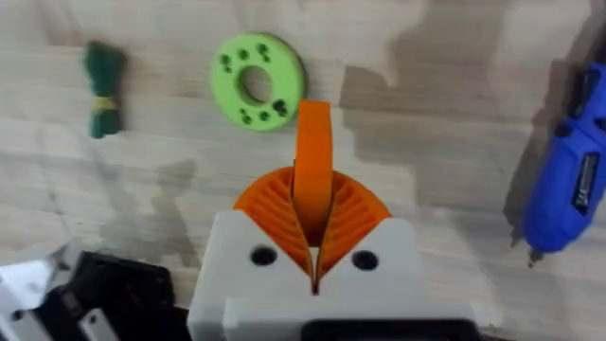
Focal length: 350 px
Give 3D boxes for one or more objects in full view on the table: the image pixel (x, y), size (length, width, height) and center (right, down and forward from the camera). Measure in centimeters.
green ring: [283, 66], [8.6, 8.5, 2.1], [-4.1, -8.3, 32.3] cm
green string bundle: [104, 64], [9.1, 2.7, 3.2], [-20.2, -8.3, 36.0] cm

